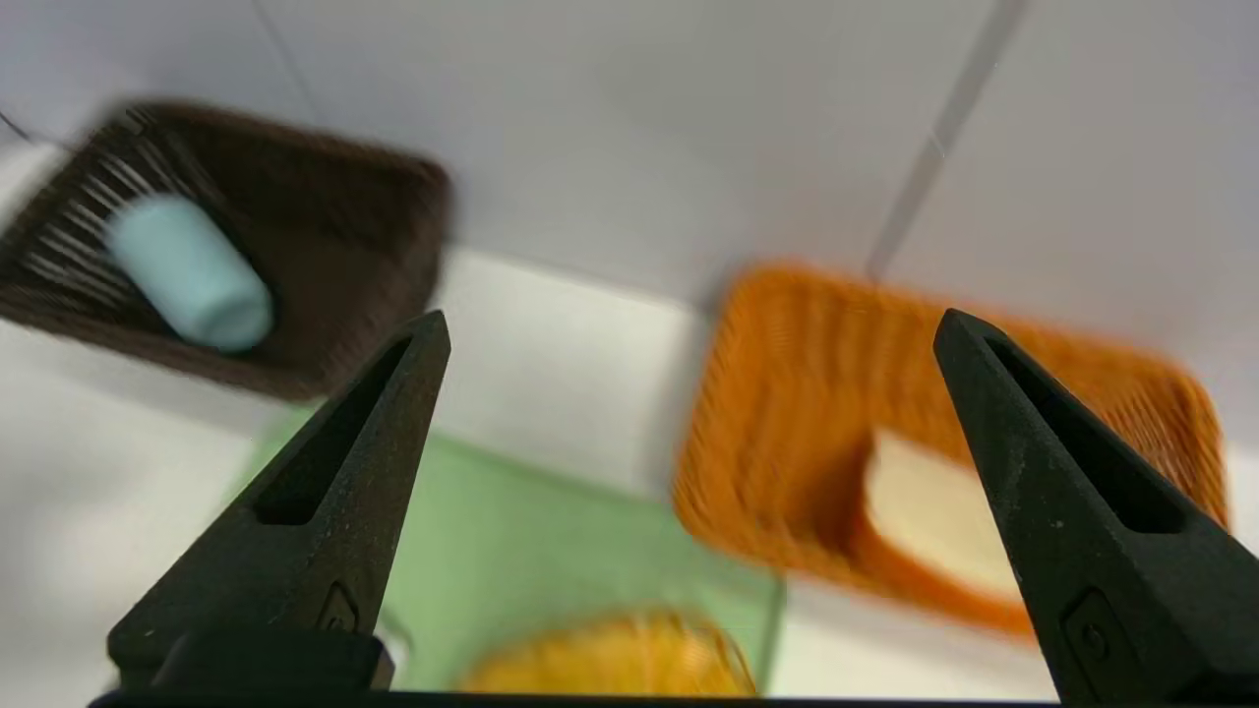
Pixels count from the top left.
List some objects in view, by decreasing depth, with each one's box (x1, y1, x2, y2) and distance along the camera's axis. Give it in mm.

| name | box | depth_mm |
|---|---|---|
| dark brown basket | [0, 102, 450, 399] | 547 |
| orange basket | [675, 266, 1228, 621] | 478 |
| light blue cylinder | [105, 195, 272, 352] | 451 |
| green cutting board | [382, 435, 782, 690] | 429 |
| yellow object | [459, 612, 755, 696] | 369 |
| bread slice | [851, 431, 1033, 636] | 343 |

